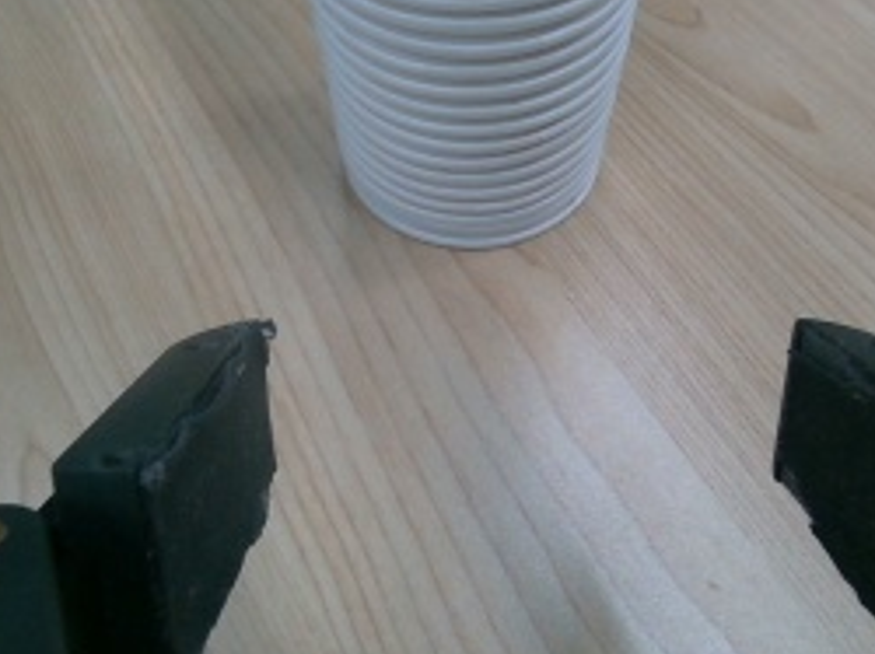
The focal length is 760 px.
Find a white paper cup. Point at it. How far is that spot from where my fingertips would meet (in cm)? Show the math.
Where the fingertips would meet: pixel (524, 372), depth ≈ 11.2 cm
White paper cup: pixel (474, 1), depth ≈ 13.2 cm
Forward = object depth - fingertip depth = 13.2 - 11.2 = 2.0 cm
Right of the fingertips ≈ -0.7 cm
Down from the fingertips ≈ -6.3 cm
Straight-line distance = sqrt(forward^2 + right^2 + down^2) = sqrt(2.0^2 + (-0.7)^2 + (-6.3)^2) = 6.6 cm
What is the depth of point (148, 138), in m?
0.219
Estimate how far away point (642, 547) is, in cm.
16.5
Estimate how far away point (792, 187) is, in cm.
20.9
